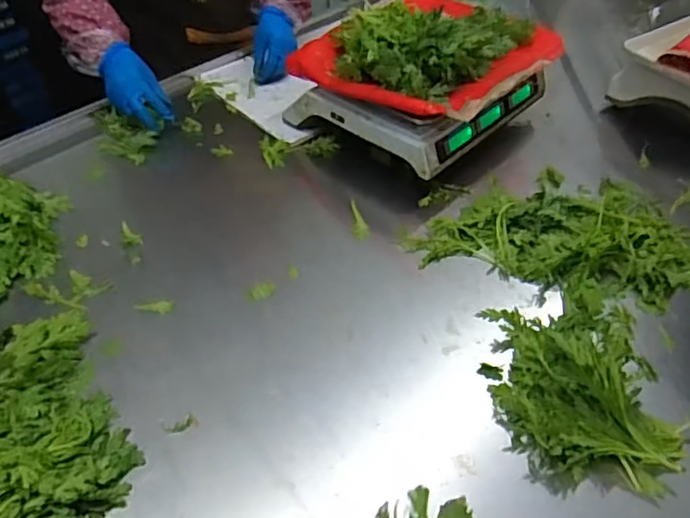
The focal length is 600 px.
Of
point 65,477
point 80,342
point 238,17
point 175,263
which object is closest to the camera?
point 65,477

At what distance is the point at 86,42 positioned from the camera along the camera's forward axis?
0.999 metres

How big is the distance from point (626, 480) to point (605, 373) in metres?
0.108

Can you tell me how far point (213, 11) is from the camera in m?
1.153

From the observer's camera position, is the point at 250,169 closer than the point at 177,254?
No

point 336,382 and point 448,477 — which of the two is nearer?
point 448,477

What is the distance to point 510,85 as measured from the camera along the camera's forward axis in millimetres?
863

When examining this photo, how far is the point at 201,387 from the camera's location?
663mm

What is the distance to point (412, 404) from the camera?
64.2cm

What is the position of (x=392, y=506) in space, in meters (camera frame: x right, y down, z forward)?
(0.043, 0.222, 0.530)

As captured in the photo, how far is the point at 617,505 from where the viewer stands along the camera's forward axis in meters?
0.582

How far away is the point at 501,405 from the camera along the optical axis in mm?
640

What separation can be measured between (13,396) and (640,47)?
1007mm

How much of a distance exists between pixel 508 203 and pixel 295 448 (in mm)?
447

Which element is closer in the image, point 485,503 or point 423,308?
point 485,503

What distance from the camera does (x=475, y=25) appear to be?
947 mm

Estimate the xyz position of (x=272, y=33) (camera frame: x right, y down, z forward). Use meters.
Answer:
(-0.126, -0.390, 1.059)

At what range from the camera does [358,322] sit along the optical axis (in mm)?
715

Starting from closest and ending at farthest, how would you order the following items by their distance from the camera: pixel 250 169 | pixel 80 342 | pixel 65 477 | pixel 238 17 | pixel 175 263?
pixel 65 477, pixel 80 342, pixel 175 263, pixel 250 169, pixel 238 17

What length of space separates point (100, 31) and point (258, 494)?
79.9cm

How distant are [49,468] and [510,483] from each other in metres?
0.438

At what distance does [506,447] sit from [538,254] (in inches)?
10.53

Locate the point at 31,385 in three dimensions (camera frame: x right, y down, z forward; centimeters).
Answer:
(-33.2, 13.5, 63.6)
